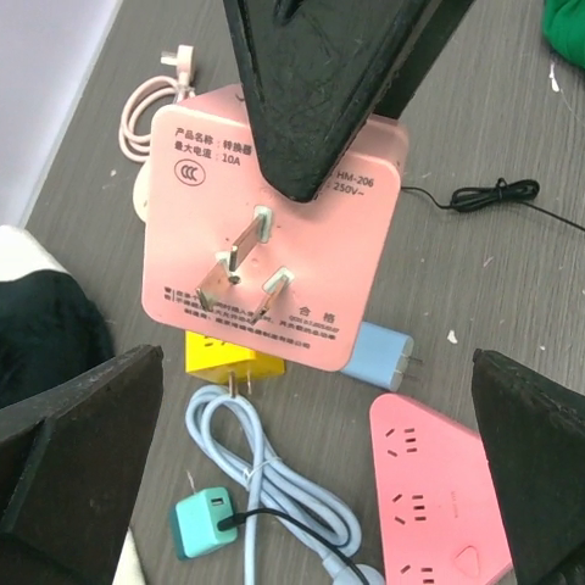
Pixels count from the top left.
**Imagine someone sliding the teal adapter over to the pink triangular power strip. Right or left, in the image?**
Right.

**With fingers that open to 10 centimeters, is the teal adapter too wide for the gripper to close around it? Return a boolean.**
False

